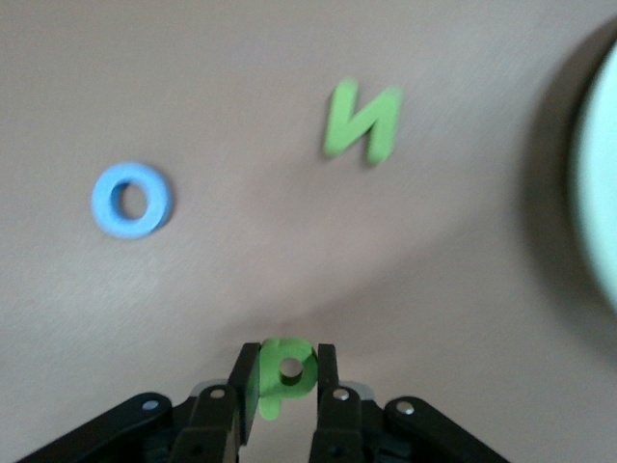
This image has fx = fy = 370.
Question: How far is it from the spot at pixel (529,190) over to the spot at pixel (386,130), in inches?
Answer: 3.0 inches

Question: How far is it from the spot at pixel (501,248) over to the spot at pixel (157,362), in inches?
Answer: 6.9 inches

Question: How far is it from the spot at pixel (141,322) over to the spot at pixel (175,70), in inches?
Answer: 4.7 inches

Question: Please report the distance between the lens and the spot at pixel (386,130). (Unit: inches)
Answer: 6.7 inches

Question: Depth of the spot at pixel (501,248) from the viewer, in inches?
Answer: 7.1 inches

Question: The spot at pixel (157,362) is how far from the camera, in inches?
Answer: 7.0 inches

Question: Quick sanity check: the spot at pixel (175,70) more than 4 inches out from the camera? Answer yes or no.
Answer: Yes

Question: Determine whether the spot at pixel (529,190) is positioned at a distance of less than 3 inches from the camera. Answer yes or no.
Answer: No

